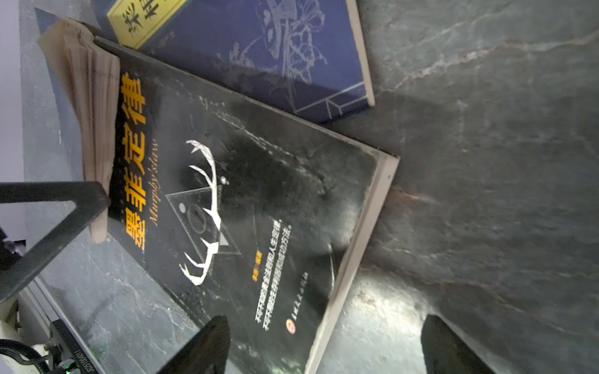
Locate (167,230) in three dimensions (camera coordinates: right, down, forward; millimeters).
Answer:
(-87, 28, 176)

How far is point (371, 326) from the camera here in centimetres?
11.9

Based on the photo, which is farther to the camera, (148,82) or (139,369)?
(139,369)

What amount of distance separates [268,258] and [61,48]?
18.5 cm

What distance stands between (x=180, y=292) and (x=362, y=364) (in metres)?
0.13

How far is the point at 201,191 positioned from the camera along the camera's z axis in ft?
0.48

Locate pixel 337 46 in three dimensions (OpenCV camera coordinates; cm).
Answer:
(1.8, -5.8, 10.9)

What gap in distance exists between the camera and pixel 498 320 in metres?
0.09

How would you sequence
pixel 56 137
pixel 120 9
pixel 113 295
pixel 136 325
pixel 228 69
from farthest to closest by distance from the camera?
pixel 56 137 → pixel 113 295 → pixel 136 325 → pixel 120 9 → pixel 228 69

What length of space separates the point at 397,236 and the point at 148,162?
0.16 m

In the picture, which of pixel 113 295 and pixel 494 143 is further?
pixel 113 295

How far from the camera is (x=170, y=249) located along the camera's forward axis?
0.18 metres

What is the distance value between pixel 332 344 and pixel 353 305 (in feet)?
0.09

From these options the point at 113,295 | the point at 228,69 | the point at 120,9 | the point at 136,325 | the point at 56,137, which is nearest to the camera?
the point at 228,69

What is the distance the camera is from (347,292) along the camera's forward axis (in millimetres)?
123

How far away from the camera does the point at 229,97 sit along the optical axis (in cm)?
12.1

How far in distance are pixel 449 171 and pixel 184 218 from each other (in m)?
0.15

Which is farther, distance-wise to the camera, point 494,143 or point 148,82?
point 148,82

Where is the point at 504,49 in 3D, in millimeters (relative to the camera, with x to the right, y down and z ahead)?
(74, -46, 82)

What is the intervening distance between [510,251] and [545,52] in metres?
0.07

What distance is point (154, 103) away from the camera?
0.16 meters

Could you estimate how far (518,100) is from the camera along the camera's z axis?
8.1cm

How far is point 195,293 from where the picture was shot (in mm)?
169
